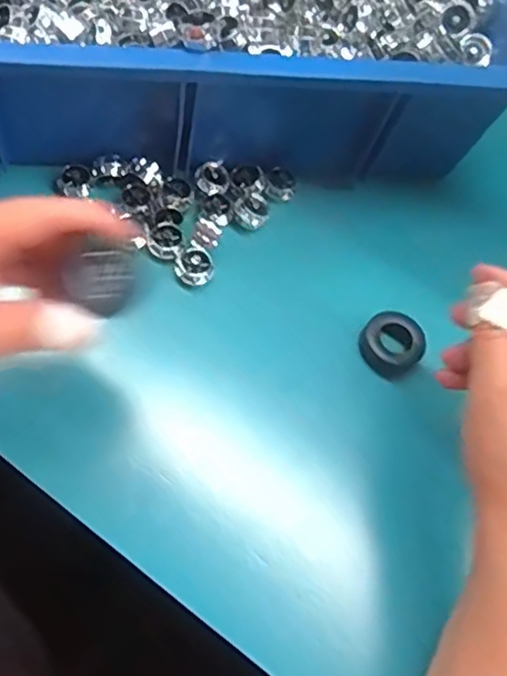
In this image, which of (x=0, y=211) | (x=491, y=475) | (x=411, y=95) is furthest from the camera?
(x=411, y=95)

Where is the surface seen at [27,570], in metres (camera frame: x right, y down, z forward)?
(-0.197, 0.199, 0.541)

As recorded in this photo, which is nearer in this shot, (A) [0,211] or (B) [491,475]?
(A) [0,211]

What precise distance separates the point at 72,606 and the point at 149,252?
0.320m

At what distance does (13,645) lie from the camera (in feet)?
1.659

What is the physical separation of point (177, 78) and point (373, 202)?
0.191 m

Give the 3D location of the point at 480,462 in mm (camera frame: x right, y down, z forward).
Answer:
(100, 55, 307)

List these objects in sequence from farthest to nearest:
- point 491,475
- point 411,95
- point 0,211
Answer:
point 411,95 > point 491,475 > point 0,211

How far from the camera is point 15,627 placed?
511 mm

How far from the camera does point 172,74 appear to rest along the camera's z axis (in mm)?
351

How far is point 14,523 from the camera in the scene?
21.66 inches

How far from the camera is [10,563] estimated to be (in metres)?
0.539

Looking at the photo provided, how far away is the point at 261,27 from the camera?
39.2 cm

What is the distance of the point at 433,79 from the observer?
14.85 inches

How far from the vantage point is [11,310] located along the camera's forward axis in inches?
10.80

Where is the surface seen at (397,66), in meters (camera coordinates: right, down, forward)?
(0.082, -0.159, 0.376)

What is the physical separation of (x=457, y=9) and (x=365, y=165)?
118 mm

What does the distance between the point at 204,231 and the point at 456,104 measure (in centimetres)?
17.3

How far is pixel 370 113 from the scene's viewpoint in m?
0.406

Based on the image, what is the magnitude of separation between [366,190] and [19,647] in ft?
1.476

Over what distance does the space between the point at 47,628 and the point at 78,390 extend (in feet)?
0.739

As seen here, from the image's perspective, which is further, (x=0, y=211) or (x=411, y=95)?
(x=411, y=95)
